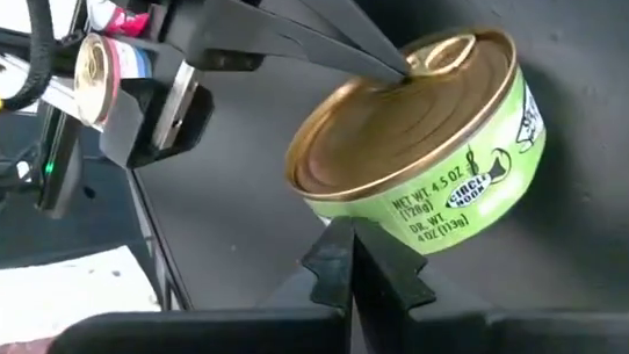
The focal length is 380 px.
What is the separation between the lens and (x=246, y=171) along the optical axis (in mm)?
271

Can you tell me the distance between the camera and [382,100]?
146mm

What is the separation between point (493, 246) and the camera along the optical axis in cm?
15.7

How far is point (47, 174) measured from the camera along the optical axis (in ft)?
1.889

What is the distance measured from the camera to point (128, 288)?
2035 millimetres

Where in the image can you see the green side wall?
(380, 218)

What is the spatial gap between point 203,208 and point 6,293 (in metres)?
1.996

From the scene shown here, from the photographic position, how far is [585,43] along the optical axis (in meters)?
0.133

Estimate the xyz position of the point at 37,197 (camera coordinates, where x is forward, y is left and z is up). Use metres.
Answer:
(0.591, 0.433, -0.033)

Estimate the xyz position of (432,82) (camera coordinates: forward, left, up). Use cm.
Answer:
(13.4, -4.2, 3.4)

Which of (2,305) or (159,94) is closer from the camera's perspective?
(159,94)

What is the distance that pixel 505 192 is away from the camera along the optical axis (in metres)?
0.116

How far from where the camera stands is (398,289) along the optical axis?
64mm

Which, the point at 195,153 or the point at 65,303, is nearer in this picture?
the point at 195,153

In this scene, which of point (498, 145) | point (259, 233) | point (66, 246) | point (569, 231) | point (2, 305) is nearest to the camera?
point (498, 145)

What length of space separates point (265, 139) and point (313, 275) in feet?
0.640

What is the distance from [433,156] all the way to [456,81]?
0.114 ft

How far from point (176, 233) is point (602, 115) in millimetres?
321
